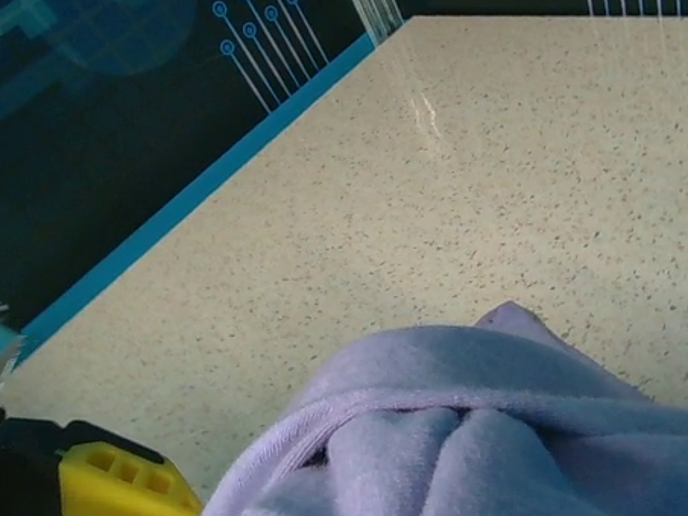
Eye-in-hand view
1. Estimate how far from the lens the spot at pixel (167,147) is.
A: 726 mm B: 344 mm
A: 726 mm
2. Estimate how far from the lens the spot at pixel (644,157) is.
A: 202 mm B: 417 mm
B: 417 mm
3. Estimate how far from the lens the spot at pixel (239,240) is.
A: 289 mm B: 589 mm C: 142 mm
B: 589 mm
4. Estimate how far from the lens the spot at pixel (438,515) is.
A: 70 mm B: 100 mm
A: 70 mm
